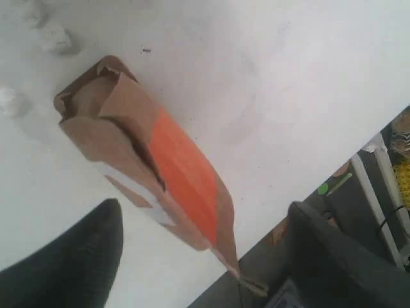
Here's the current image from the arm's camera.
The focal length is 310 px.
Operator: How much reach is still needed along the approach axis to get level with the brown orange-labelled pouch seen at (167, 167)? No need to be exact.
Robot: 3cm
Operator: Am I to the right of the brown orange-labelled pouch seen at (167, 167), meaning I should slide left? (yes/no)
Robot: yes
